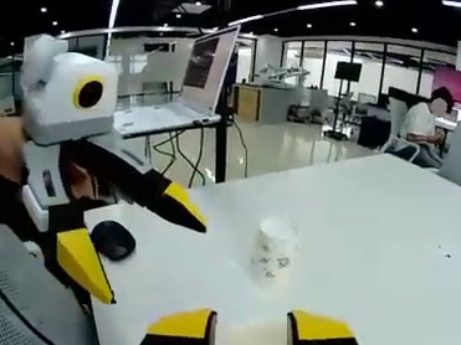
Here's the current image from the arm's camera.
[request] Toward the paper cup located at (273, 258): must the black mouse shift left or right in the frame?
A: left B: right
[reply] B: right
[request] Given a maximum jaw aperture of 10 centimetres, is the paper cup narrow enough to be grasped between the jaws?
A: Yes B: No
[reply] A: Yes
